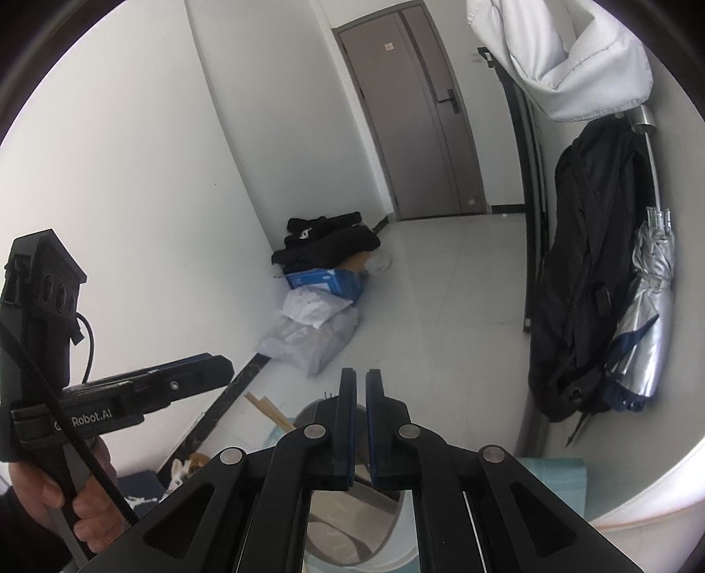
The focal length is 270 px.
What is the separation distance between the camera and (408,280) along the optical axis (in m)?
1.524

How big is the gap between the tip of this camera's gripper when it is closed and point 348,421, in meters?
0.045

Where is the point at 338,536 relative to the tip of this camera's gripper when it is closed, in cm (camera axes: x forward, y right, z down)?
(2.5, -1.8, 14.2)

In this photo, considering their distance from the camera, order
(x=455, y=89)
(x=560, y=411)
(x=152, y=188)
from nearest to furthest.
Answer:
(x=560, y=411) → (x=152, y=188) → (x=455, y=89)

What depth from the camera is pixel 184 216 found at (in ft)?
2.903

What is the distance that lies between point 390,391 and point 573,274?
784mm

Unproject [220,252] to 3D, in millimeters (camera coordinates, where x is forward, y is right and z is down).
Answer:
(1046, -602, -232)

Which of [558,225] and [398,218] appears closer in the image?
[558,225]

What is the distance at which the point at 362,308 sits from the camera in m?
1.422

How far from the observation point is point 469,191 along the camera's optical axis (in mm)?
2041

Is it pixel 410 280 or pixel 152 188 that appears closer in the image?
pixel 152 188

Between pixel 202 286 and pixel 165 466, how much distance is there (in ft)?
2.564

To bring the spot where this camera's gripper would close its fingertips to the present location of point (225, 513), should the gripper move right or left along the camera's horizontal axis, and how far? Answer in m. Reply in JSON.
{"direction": "left", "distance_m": 0.034}

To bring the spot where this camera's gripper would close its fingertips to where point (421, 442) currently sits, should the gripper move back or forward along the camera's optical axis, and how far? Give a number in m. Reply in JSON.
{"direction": "back", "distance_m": 0.055}

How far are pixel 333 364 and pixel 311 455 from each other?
1078 mm

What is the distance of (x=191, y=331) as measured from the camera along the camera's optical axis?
94.6cm

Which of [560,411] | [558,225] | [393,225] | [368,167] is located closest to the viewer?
[558,225]

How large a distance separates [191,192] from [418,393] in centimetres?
117.7

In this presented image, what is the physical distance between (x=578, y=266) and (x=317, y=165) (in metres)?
1.731

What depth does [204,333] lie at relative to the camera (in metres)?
0.996

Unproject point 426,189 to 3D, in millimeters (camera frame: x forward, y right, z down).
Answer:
(2208, 589, -1038)

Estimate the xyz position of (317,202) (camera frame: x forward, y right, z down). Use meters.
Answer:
(1.634, -0.274, -0.665)

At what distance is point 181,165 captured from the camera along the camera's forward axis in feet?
2.714

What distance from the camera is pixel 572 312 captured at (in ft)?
0.822

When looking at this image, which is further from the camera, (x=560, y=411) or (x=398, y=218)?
(x=398, y=218)

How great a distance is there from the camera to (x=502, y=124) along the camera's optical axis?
5.017 feet

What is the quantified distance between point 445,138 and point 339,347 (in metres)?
1.855
